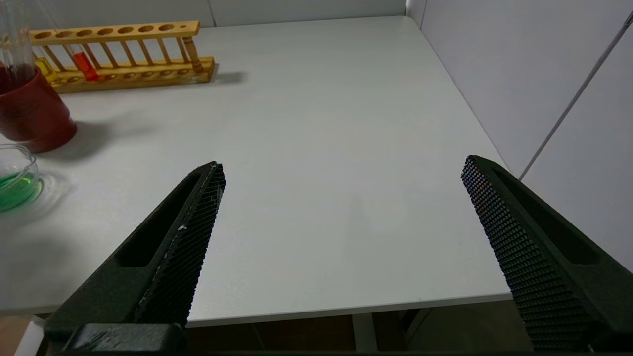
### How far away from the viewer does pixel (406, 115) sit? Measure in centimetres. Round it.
Approx. 49 cm.

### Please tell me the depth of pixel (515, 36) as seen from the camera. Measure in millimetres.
Approx. 383 mm.

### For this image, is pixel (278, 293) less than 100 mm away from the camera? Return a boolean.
False

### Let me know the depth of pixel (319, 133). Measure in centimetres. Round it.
Approx. 47 cm.

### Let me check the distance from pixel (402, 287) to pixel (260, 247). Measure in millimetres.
Approx. 149 mm.

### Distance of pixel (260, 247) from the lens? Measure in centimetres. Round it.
Approx. 34 cm.

